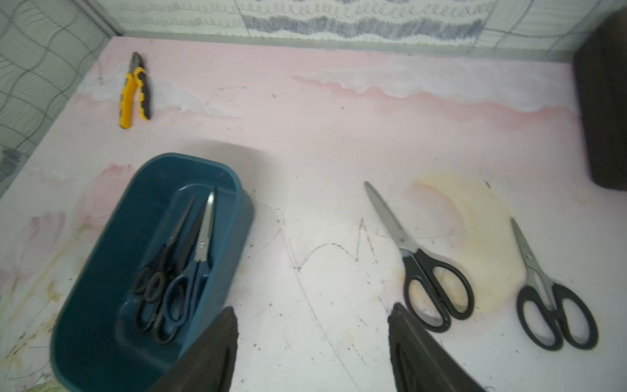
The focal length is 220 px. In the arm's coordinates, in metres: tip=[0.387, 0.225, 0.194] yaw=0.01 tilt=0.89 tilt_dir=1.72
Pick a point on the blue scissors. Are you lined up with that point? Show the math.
Blue scissors: at (192, 278)
Where the gripper would land if lowered vertically: (337, 304)
Offset right in the image ≈ -0.183 m
Offset up in the image ≈ 0.025 m
Image right, in the arm's axes = (cos(yaw), sin(yaw)) = (cos(0.01), sin(0.01)) = (1.000, 0.010)
Image up, in the arm's axes = (-sin(yaw), cos(yaw)) = (-0.010, 1.000)
Move = offset right × image right + offset up × image up = -0.183 × (1.000, 0.010) + 0.025 × (-0.010, 1.000) = (-0.183, 0.023) m
New position = tip + move = (0.387, 0.225) + (-0.183, 0.023) = (0.204, 0.248) m
Length of the move = √((-0.183)² + 0.023²) = 0.184 m
Lined up (within 0.02 m)? 0.184 ≥ 0.02, so no
